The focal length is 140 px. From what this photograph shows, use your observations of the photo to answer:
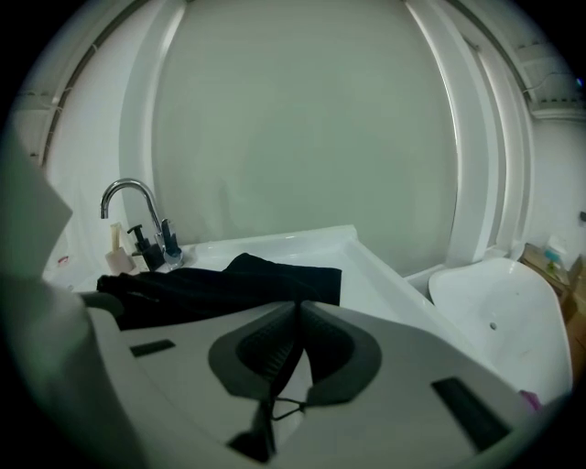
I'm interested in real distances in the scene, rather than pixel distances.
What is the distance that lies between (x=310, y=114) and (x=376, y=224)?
1.584ft

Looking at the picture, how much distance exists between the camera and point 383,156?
436mm

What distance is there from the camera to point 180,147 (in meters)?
0.386

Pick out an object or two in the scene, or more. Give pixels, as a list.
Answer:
- bag (229, 284)

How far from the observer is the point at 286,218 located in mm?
489

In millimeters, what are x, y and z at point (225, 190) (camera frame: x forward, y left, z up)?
(447, 246, 154)

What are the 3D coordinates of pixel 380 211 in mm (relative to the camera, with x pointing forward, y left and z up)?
(504, -343, 90)

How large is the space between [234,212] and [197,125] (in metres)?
0.371

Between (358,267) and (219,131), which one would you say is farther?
(219,131)

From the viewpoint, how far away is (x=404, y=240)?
1.816 feet

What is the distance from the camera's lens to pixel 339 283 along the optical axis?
23.5 centimetres

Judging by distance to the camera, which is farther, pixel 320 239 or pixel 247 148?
pixel 247 148

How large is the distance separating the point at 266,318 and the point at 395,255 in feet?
2.288

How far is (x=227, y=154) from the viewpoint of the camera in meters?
0.410

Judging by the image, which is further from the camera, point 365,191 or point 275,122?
point 365,191

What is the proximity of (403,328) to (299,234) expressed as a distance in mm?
318

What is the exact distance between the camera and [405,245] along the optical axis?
0.562m

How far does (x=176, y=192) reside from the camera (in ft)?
1.428
